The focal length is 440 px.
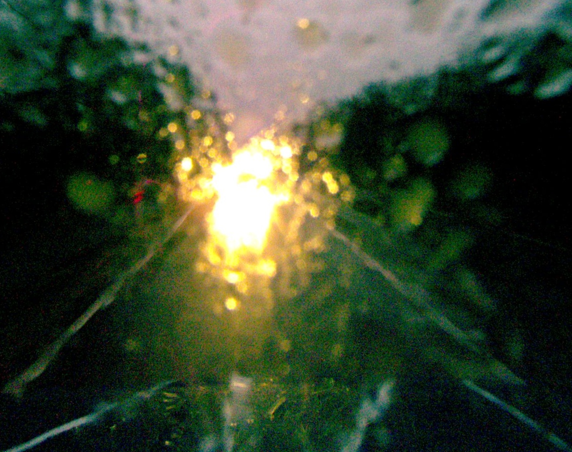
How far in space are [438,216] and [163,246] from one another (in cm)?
746

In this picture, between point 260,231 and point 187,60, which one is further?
point 187,60

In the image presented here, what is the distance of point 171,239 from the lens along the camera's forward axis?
900cm

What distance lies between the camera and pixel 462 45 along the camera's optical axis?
27428 mm

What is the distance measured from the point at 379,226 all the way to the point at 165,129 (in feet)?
153

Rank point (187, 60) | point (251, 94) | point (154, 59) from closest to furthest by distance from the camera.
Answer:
point (251, 94), point (154, 59), point (187, 60)

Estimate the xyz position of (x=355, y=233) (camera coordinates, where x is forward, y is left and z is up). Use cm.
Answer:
(951, -142, -13)

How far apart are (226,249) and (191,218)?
4.47 meters

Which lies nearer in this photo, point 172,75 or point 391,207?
point 391,207

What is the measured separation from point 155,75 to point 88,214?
115 ft

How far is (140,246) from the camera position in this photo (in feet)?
28.4

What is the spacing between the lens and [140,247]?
28.0 ft

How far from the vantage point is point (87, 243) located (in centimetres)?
922

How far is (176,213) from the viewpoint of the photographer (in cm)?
1346

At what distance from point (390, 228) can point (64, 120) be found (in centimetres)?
2153

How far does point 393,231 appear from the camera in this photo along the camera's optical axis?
31.9 ft

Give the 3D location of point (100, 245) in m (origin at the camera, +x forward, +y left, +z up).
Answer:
(8.65, 3.73, -0.40)

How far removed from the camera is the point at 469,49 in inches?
1077

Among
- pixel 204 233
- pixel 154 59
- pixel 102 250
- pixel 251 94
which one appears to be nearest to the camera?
pixel 251 94

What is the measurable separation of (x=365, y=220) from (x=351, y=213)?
1638 millimetres

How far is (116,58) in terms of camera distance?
2897cm

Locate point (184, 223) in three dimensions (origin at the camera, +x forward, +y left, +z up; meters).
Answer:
(11.15, 2.62, 0.06)

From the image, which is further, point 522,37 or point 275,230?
point 522,37
